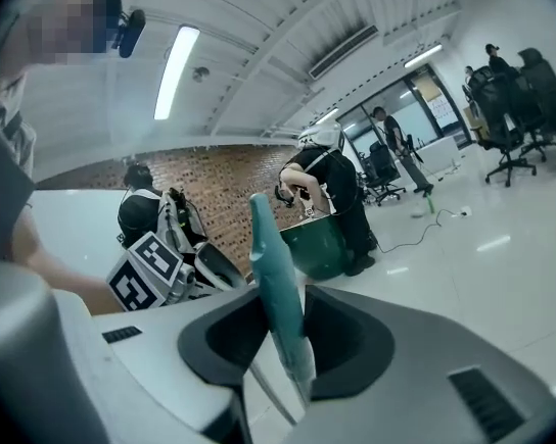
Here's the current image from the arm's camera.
> what is distance of the point at (408, 82) to the camera
Report lengths in feet. Round it. Just the number.
8
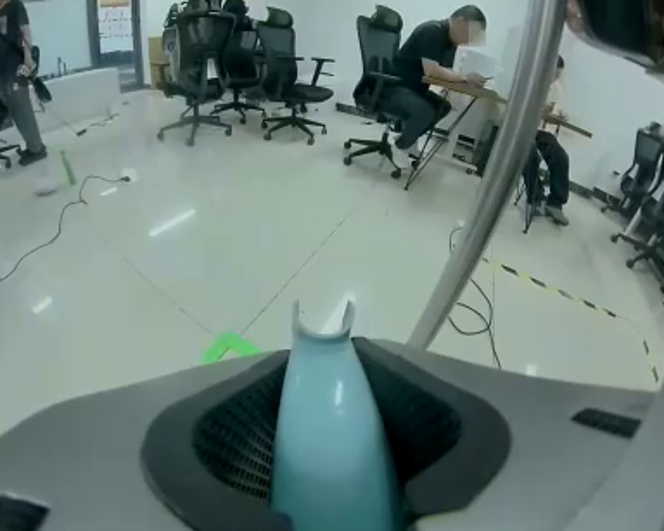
> what is distance of the point at (336, 300) to the camera
Report lengths in feet. Round it. Just the number.
3
